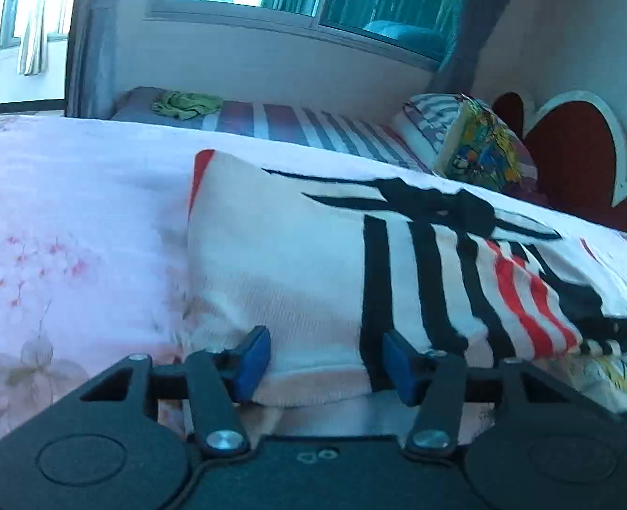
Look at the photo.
> How distant is the pink floral bed sheet @ (56, 242) from the striped sheet @ (319, 124)? Reply in plain English.
1.50 m or so.
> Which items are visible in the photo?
The photo shows a folded knitted garment, two beds, a pillow, a green cloth, curtains, a window, a headboard and a black gripper.
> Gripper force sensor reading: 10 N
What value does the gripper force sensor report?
The gripper force sensor reports 10 N.
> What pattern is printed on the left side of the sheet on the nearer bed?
A floral pattern
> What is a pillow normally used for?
A pillow is normally used to support the head while resting or sleeping.
